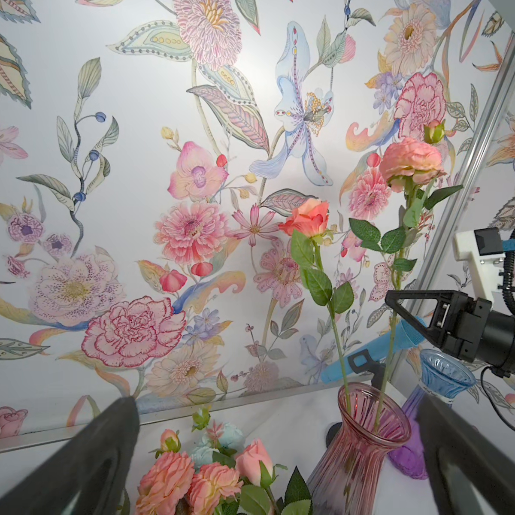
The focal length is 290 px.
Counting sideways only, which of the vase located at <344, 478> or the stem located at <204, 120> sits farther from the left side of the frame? The vase
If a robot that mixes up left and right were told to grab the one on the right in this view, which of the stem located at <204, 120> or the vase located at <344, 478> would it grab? The stem
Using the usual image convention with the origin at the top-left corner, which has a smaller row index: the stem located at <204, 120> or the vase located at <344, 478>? The stem
